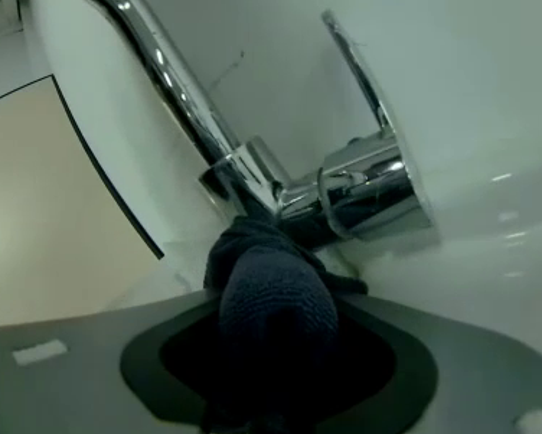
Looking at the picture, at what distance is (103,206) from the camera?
722mm

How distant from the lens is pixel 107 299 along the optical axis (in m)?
0.66

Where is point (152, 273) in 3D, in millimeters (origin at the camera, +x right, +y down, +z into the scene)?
(-289, 144, 504)

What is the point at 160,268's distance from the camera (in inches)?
19.98

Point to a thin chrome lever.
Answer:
[363,77]

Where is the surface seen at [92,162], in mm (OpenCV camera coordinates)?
(-727, -194, 731)

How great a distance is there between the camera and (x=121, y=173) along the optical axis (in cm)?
59.5

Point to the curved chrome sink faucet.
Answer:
(338,195)

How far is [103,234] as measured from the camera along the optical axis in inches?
27.64

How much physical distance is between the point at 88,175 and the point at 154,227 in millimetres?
408

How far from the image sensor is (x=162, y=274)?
48.5 centimetres

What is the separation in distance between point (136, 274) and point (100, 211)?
0.894ft

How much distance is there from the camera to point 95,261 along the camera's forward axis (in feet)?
2.19

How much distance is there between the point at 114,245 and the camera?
28.12 inches
